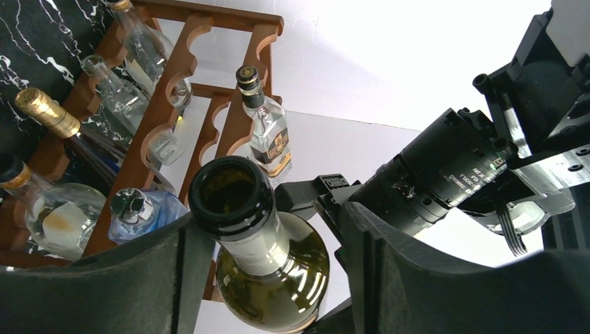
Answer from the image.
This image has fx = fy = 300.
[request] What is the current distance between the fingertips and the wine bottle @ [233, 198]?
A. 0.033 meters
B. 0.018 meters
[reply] A
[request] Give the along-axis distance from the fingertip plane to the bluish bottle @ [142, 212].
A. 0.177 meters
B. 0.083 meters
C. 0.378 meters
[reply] B
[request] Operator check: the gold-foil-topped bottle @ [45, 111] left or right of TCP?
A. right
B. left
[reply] B
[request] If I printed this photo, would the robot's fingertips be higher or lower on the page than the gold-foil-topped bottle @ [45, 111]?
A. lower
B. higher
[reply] A
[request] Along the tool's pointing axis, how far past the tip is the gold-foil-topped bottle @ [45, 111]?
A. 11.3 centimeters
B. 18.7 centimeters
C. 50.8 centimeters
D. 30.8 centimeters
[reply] B
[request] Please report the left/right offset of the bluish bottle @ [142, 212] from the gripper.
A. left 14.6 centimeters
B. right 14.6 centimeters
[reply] A
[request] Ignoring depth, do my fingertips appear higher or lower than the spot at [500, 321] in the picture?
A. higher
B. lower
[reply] A
